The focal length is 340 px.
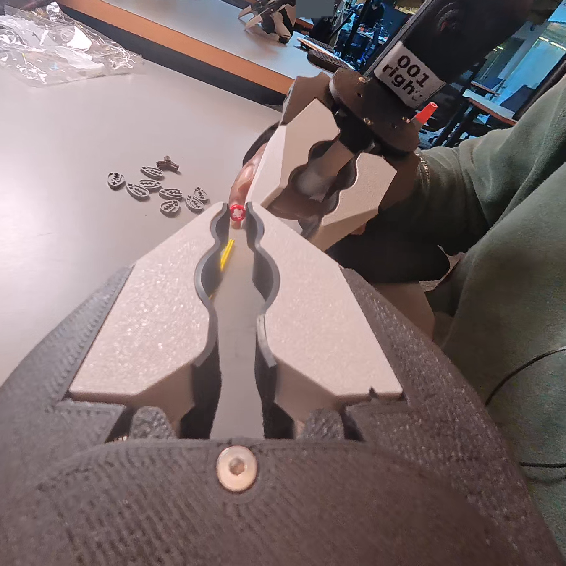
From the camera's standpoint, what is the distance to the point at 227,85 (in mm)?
623

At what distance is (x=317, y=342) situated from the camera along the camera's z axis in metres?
0.08

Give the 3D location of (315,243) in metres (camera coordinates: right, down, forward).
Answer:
(0.013, -0.021, 0.164)

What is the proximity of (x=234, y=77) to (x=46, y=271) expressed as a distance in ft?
1.89

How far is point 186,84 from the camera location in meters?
0.55

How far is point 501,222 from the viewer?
12.29 inches

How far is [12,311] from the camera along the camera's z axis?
0.17 meters

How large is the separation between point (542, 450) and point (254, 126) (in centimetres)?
50.6

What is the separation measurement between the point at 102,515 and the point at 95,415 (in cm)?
1.8

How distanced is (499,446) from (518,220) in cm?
28.3

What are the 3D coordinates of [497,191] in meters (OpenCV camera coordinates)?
(0.206, -0.096, 0.357)

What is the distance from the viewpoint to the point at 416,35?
0.19 m

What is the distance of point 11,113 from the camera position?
0.951 feet

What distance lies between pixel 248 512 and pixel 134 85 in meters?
0.57

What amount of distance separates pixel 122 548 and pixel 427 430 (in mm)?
50

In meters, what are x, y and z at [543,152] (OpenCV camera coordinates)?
(0.220, -0.117, 0.312)

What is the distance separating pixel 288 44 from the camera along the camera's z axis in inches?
38.90

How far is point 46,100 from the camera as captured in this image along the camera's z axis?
0.33 meters
